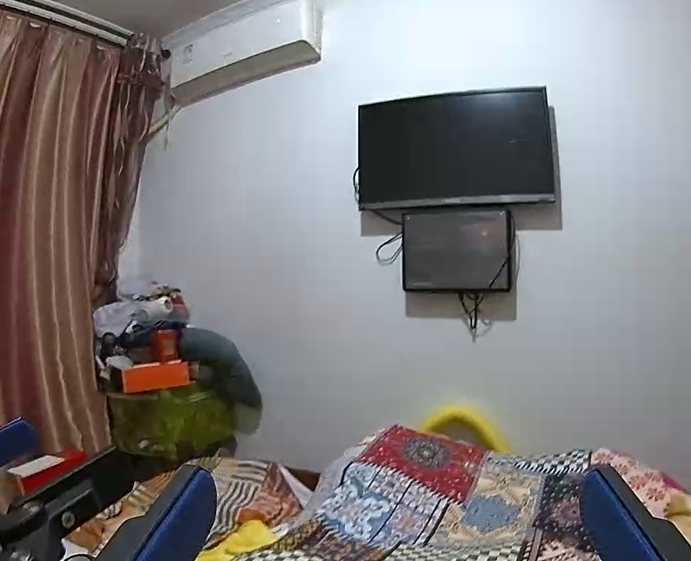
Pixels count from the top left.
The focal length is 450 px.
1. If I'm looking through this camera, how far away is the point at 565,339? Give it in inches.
Its depth is about 58 inches.
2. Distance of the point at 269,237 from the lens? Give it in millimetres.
Depth: 1986 millimetres.
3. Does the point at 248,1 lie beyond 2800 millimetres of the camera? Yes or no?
No.
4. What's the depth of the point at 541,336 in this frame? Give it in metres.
It's roughly 1.50 metres from the lens.
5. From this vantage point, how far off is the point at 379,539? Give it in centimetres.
68 centimetres from the camera.
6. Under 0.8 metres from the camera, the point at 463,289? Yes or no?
No.
